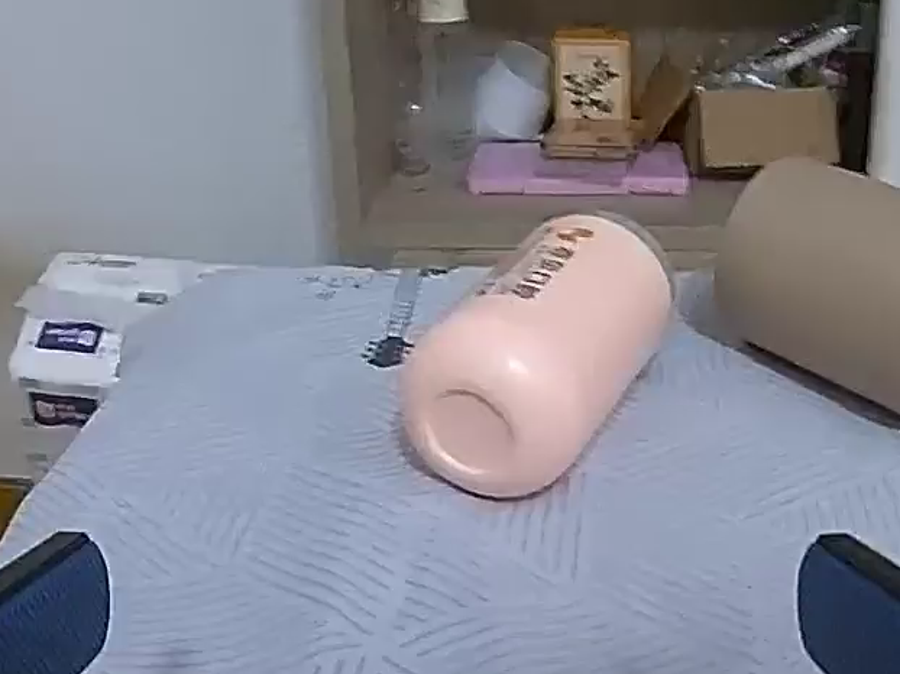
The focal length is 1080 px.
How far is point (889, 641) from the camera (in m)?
0.11
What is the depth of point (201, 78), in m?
1.12
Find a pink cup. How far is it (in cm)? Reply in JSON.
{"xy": [512, 381], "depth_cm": 30.9}
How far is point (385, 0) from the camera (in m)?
0.85
